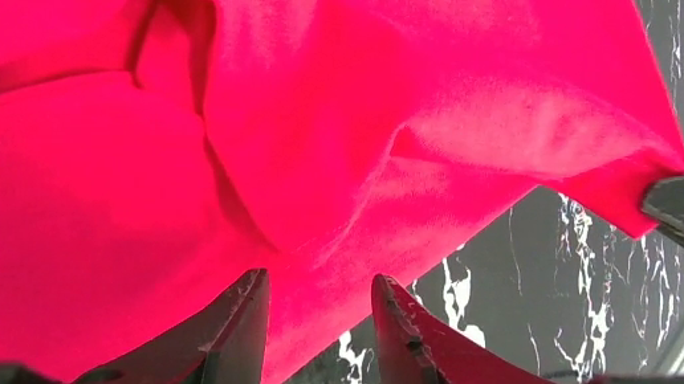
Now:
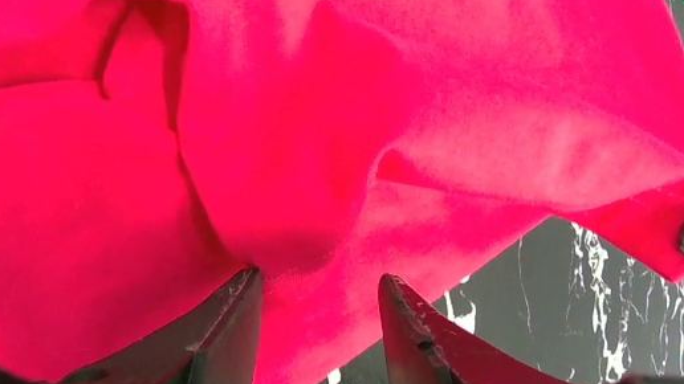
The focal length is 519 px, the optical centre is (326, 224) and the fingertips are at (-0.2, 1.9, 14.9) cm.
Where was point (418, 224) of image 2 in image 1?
[418, 195]
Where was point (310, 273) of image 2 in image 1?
[323, 245]
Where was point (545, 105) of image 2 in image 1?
[532, 84]
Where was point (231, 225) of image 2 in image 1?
[253, 201]
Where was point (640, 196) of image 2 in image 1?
[610, 165]
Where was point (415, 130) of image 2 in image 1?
[425, 109]
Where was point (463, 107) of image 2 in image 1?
[463, 87]
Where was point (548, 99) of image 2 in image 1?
[533, 79]
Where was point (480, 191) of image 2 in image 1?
[478, 163]
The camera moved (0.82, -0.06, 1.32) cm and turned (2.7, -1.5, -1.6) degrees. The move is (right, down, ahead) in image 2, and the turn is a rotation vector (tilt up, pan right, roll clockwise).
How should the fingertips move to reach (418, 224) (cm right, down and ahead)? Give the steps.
Same point in image 1: (418, 195)
Lens distortion: small, but the parallax is too slight for a reliable depth
Depth ≈ 20.4 cm
Right of the camera = (x - centre x) * depth / focal length = (418 - 326) * 20.4 / 519 = 3.6 cm
Down from the camera = (y - centre y) * depth / focal length = (224 - 224) * 20.4 / 519 = 0.0 cm
From the fingertips = (right, down, depth) - fingertips = (3.6, 0.0, 20.4) - (-0.2, 1.9, 14.9) = (3.8, -1.9, 5.5) cm
Would closing now pinch that exact spot? no
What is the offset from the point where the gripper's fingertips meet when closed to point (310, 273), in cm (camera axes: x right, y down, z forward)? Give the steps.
Same point in image 1: (323, 245)
Lens distortion: small
Without the rotation = (323, 245) rotated by (-2.7, 1.5, 1.6) degrees = (336, 270)
Disparity in x = 336 - 310 = 26 px
Pixels from centre = 336 - 326 = 10 px
Depth = (focal length * move right - pixels from centre * move ahead) / disparity = (519 * 0.82 - 10 * 1.32) / 26 = (425.58 - 13.2) / 26 = 412.38 / 26 = 15.9 cm
Right of the camera = (x - centre x) * depth / focal length = (310 - 326) * 15.9 / 519 = -0.5 cm
Down from the camera = (y - centre y) * depth / focal length = (273 - 224) * 15.9 / 519 = 1.5 cm
From the fingertips = (right, down, depth) - fingertips = (-0.5, 1.5, 15.9) - (-0.2, 1.9, 14.9) = (-0.3, -0.4, 1.0) cm
Would closing now pinch that exact spot? maybe
